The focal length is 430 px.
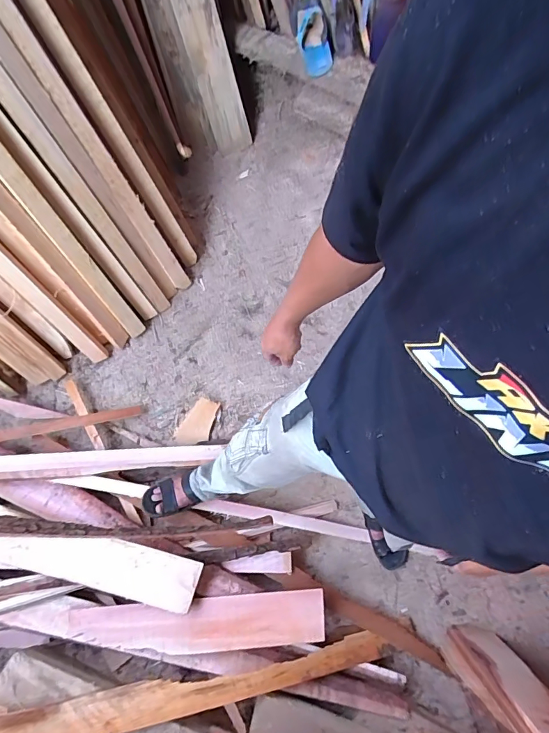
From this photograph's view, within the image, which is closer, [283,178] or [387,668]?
[387,668]

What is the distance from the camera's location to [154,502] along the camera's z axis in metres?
1.17

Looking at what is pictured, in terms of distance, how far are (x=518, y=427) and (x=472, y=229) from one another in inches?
4.39

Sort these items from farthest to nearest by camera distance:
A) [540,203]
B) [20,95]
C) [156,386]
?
[156,386], [20,95], [540,203]

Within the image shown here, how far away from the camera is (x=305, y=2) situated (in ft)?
5.01

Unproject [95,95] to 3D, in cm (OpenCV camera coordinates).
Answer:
(-48.3, -72.7, 117.2)

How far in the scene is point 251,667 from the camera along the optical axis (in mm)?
1065

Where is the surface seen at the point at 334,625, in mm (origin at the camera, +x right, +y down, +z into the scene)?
(169, 733, 1190)

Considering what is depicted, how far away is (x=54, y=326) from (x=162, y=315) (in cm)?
34.0

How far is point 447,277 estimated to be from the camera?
22.7 cm

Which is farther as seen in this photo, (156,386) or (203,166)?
(203,166)

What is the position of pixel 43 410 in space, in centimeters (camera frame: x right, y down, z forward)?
(-73.9, 14.2, 135.4)

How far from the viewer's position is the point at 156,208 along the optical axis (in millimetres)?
1379

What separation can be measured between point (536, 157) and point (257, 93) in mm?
1804

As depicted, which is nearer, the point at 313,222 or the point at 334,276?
the point at 334,276

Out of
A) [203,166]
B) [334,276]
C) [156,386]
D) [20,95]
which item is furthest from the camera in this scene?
[203,166]

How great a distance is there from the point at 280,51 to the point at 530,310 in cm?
174.9

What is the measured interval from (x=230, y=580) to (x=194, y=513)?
0.21 metres

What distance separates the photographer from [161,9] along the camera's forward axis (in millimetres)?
1386

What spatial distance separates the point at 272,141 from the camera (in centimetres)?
174.4

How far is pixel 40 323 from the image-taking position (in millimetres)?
1293

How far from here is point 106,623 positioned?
105.2 cm

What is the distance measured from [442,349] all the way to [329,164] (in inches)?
65.45
